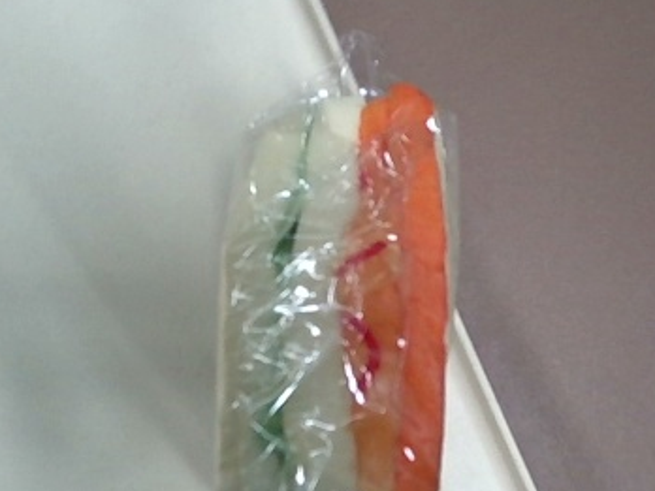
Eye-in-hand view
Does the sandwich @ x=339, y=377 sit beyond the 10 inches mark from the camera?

no

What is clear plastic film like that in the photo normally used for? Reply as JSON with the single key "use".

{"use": "wrapping and protecting things"}

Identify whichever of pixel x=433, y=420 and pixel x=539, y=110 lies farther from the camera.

pixel x=539, y=110

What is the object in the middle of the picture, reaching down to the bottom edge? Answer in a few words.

A wrapped item resembling a sandwich

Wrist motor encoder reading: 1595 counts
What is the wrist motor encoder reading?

The wrist motor encoder reads 1595 counts.

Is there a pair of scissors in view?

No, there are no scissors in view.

